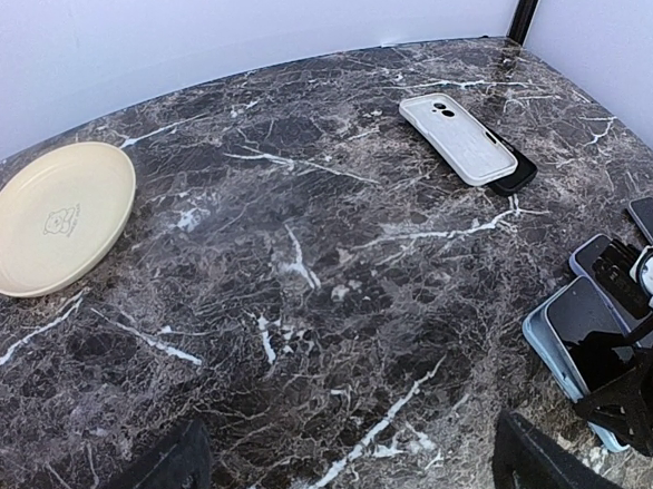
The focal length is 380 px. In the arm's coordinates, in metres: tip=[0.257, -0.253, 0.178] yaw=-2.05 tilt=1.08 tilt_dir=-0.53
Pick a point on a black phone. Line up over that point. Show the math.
Black phone: pixel (515, 174)
Spot straight below the gripper: (328, 473)
Gap right in the picture ≈ 0.206 m
Gap up in the picture ≈ 0.292 m
Picture right, in the arm's axes = (cos(yaw), sin(yaw)) = (cos(-2.05), sin(-2.05)) = (-0.461, -0.887)
Picture up, in the arm's axes = (-sin(yaw), cos(yaw)) = (0.887, -0.461)
Move = gap right × picture right + gap up × picture up = 0.206 × (-0.461, -0.887) + 0.292 × (0.887, -0.461) = (0.164, -0.317) m
New position = tip + move = (0.257, -0.253) + (0.164, -0.317) = (0.421, -0.570) m
Length of the move = √(0.164² + (-0.317)²) = 0.357 m
Lined up before moving (within 0.02 m)? 0.357 ≥ 0.02, so no
